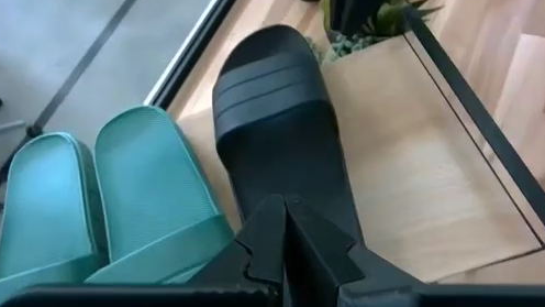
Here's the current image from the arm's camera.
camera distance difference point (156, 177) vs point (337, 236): 20.4 cm
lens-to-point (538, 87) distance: 43.4 cm
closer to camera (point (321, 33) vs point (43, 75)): Point (321, 33)
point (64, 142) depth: 31.3 cm
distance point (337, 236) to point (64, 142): 31.3 cm
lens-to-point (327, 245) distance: 7.2 cm
